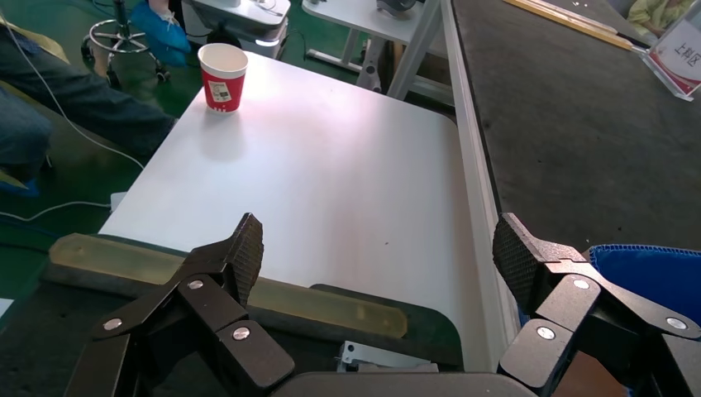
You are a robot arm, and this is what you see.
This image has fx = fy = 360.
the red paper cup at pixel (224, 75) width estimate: 7.5 centimetres
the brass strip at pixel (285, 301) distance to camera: 45.9 centimetres
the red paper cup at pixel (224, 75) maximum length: 12.8 centimetres
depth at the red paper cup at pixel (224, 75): 64.1 centimetres
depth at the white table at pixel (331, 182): 68.9 centimetres
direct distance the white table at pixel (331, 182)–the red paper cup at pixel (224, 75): 27.0 centimetres
